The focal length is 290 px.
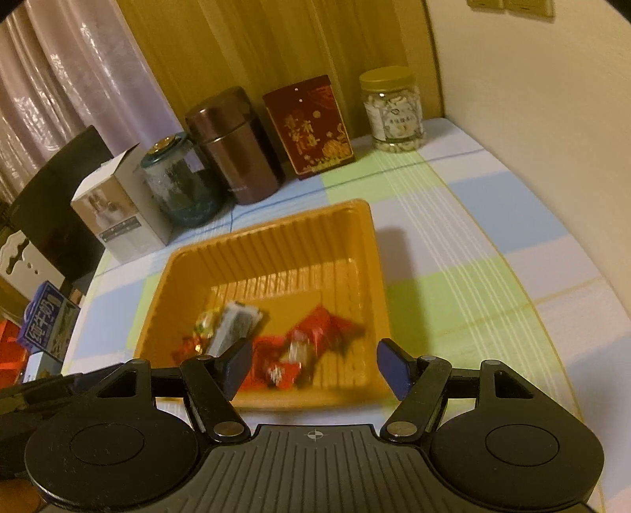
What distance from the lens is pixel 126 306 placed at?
0.443 meters

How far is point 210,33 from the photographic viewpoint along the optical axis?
0.354 meters

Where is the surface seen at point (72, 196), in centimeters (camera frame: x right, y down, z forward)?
(-66.1, -20.7, 57.7)

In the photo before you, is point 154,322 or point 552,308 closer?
point 552,308

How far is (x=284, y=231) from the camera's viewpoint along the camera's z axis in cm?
33.9

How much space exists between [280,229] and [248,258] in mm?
63

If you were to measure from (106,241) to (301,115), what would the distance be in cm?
44.2

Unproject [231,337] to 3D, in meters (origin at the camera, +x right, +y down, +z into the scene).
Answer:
(-0.092, 0.071, 0.308)

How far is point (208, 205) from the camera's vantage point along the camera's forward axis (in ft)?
1.629

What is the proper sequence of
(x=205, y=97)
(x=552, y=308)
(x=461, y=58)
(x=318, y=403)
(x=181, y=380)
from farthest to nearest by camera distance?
(x=205, y=97) → (x=461, y=58) → (x=552, y=308) → (x=318, y=403) → (x=181, y=380)

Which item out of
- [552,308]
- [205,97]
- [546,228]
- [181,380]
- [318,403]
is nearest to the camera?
[181,380]

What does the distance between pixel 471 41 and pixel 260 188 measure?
440mm

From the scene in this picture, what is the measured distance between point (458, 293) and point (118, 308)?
1.753ft

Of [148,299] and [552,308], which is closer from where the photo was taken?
[552,308]

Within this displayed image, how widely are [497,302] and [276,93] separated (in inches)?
15.84

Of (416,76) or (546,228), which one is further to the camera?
(416,76)

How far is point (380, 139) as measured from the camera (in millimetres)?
472

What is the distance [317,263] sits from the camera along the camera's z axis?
14.29 inches

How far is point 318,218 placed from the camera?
1.069ft

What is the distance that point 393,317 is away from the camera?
0.951ft

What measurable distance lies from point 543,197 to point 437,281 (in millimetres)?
221

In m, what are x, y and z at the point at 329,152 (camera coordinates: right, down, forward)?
(0.023, -0.203, 0.470)

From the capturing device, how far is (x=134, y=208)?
1.449 feet
